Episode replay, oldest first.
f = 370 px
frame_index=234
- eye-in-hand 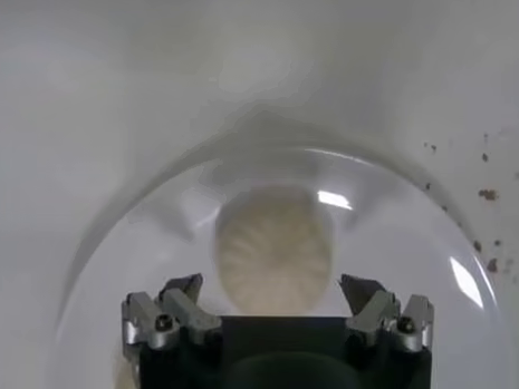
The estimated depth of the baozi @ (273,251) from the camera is 264 mm.
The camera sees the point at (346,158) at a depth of 258 mm.
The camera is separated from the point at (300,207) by 264 mm.
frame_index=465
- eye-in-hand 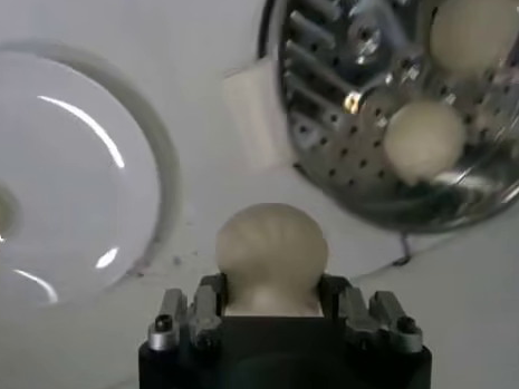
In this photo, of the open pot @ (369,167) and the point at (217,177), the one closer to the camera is the open pot @ (369,167).
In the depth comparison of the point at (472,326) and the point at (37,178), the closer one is the point at (37,178).
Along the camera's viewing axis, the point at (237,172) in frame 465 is 504 mm out.
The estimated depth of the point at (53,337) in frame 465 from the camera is 527 mm.
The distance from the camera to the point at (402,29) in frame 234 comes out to 285 mm.
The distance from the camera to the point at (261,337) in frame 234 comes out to 151 mm.
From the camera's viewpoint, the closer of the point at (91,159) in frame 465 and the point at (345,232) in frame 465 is the point at (91,159) in frame 465.
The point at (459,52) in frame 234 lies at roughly 288 mm from the camera.
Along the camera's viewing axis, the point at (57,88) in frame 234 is 262 mm out.
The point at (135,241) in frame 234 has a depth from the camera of 249 mm.
